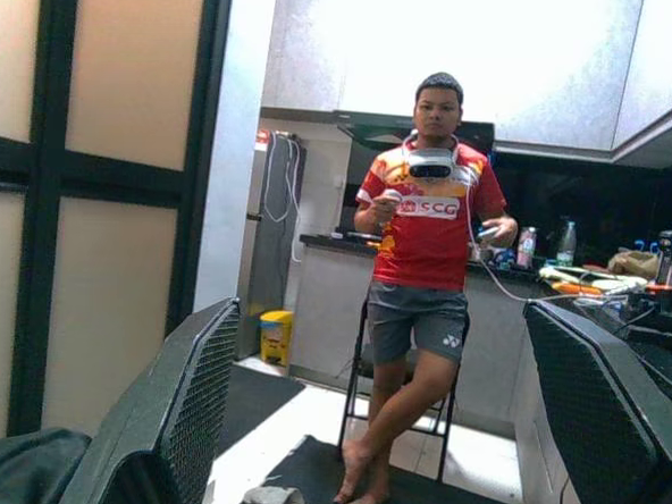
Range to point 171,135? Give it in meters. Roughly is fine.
0.95 m
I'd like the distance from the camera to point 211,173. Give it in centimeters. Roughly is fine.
107 cm
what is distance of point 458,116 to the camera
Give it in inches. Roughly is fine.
54 in
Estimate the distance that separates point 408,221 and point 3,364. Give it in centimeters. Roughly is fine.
103 cm
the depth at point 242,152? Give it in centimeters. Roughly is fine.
116 cm
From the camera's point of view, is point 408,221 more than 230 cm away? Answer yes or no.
no
